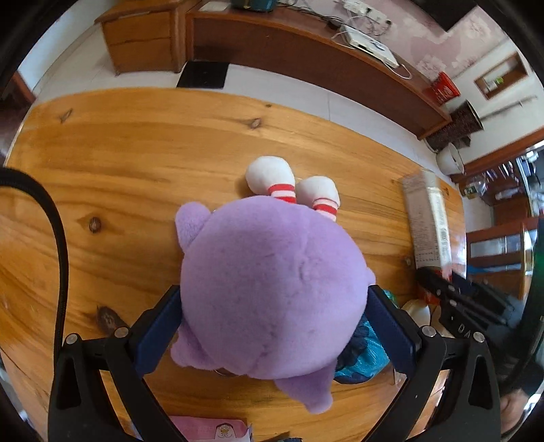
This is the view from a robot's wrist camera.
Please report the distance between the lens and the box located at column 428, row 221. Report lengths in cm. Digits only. 15.3
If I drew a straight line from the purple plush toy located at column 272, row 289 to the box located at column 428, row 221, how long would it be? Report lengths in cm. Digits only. 16.7
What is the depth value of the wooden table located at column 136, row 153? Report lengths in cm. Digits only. 12.6
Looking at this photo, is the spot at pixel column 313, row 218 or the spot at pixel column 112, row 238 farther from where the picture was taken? spot at pixel column 112, row 238
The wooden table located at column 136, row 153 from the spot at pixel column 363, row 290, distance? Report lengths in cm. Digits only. 17.1
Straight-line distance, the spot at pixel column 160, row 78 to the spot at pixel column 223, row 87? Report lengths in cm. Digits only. 36.6
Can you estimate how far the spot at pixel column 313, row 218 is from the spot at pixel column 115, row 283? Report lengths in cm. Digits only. 13.3
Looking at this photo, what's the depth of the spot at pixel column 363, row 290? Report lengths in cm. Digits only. 8.6
